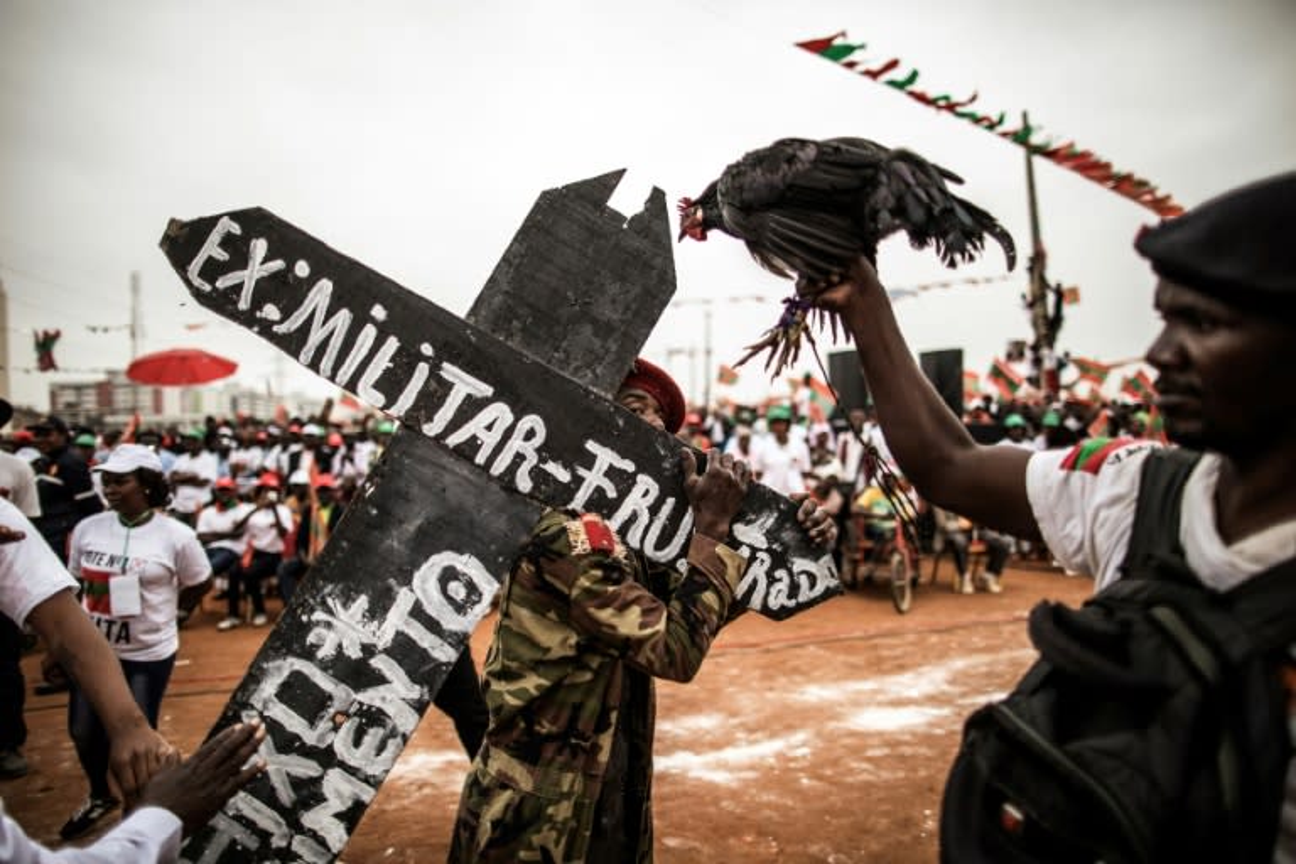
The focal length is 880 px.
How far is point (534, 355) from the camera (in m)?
1.698
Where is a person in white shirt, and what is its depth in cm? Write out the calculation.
Position in the image: (130, 603)
Edges: (83, 832), (151, 451)
Size in the image = √((151 − 83)² + (832 − 451)²) = 387 px
Real size ≈ 160.0 cm
Distance from the camera = focal length × real size ÷ size in the image = 880 × 160.0 ÷ 387 = 363.8 cm
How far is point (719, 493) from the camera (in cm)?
168.4
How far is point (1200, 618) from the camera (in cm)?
110.3
